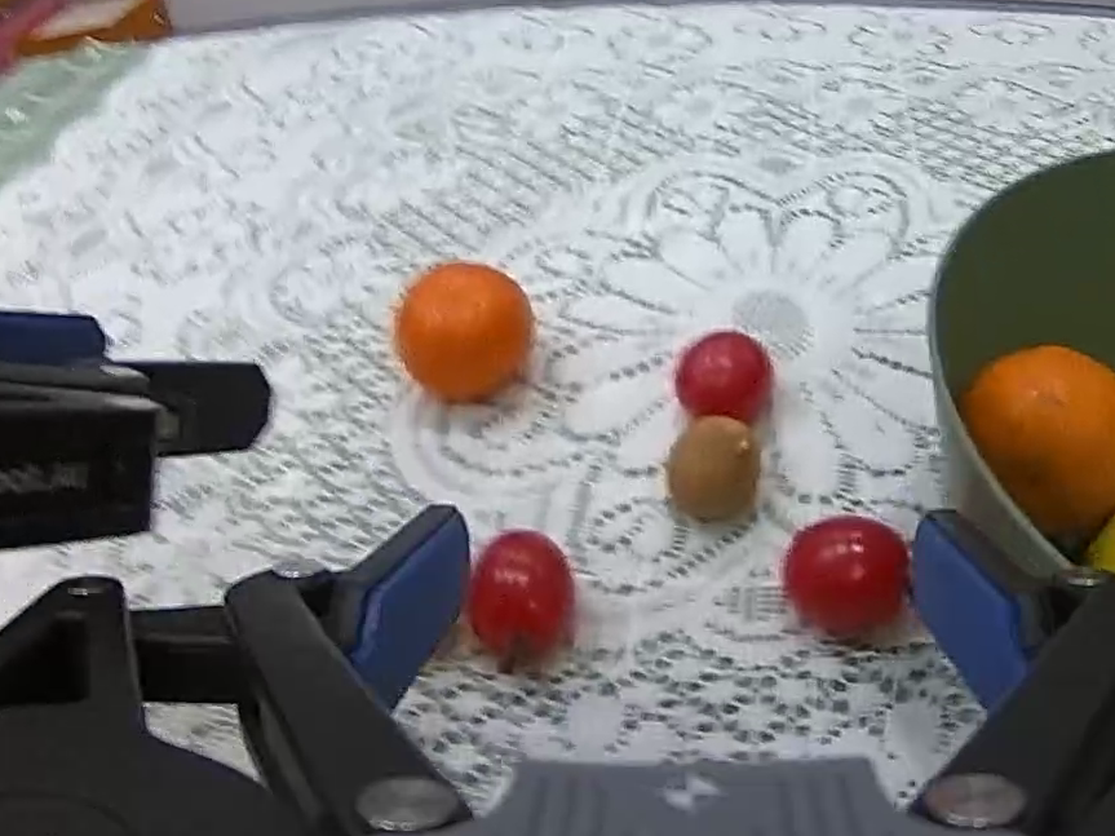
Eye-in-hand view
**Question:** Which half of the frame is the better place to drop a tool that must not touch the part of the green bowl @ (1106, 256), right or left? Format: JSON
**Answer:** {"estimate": "left"}

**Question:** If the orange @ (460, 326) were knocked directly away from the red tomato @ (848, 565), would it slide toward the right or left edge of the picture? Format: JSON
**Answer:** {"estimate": "left"}

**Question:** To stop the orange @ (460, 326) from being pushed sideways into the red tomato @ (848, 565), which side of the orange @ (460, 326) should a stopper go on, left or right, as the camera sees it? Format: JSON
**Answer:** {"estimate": "right"}

